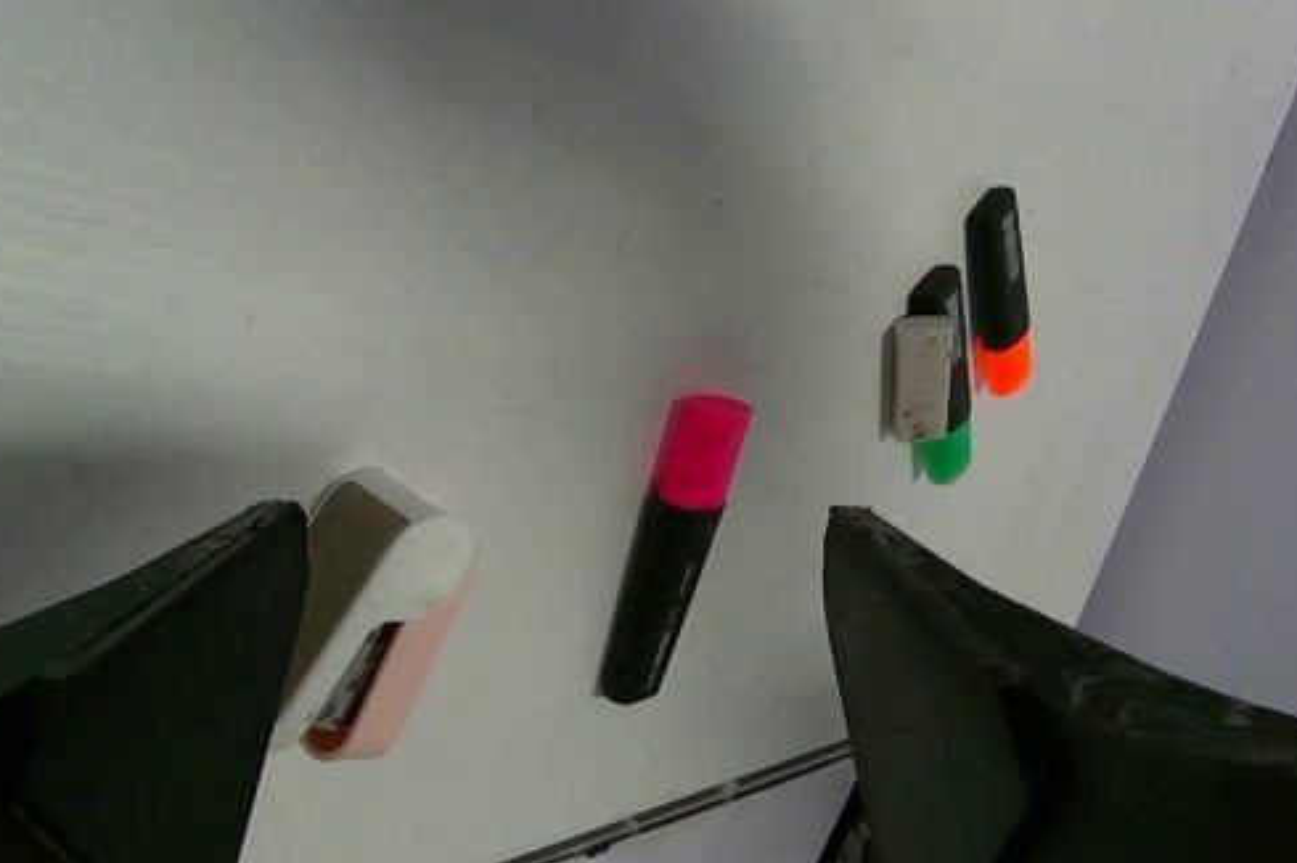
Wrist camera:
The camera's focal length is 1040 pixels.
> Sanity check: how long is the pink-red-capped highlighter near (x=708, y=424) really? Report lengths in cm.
about 10.6cm
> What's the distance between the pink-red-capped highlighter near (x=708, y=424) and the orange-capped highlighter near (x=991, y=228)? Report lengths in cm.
about 17.9cm
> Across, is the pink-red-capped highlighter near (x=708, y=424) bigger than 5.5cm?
no
